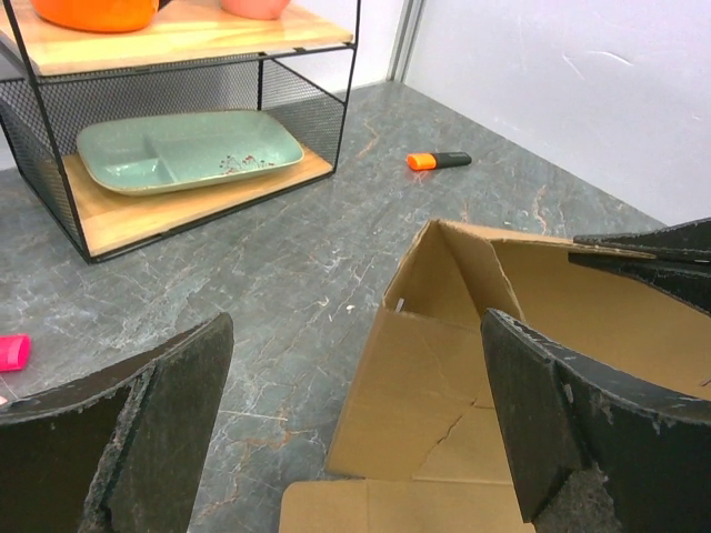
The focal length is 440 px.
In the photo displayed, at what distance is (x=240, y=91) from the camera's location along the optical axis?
0.60 metres

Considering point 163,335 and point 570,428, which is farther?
point 163,335

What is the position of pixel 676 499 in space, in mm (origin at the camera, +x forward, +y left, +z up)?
(61, -44, -33)

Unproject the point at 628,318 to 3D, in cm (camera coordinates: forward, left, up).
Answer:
(23.7, -14.6, -2.8)

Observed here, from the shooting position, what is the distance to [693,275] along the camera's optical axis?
15.1cm

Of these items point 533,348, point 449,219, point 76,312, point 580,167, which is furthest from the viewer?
point 580,167

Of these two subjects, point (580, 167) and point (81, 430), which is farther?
point (580, 167)

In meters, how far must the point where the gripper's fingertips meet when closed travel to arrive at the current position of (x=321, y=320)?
0.24

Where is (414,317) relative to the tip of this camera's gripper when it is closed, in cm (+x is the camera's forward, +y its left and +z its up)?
(3.6, -2.4, -0.2)

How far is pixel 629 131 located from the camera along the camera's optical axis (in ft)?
2.15

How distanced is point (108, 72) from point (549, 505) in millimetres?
355

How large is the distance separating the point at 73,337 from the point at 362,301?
0.766 ft

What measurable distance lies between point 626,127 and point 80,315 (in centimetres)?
74.2

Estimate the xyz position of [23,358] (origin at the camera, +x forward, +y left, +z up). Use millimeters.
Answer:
(298, 234, -62)

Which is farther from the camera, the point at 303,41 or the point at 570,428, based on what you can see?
the point at 303,41

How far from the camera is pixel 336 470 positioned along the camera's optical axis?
28.6 centimetres

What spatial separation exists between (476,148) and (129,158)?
0.49 meters

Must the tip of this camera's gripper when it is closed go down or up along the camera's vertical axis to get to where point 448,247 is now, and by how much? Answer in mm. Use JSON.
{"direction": "up", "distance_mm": 28}

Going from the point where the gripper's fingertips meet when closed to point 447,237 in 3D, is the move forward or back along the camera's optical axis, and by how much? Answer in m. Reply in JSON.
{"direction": "forward", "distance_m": 0.042}

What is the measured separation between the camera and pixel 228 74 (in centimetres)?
59.4

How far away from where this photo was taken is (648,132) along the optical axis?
0.64m

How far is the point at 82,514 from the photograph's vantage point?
0.232ft

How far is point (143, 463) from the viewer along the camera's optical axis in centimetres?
8.9

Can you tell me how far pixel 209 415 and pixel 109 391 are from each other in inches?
1.93

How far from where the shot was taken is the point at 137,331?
0.34m

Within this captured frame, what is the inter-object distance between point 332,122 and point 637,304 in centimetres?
39.0

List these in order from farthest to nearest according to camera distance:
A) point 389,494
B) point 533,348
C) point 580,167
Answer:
1. point 580,167
2. point 389,494
3. point 533,348
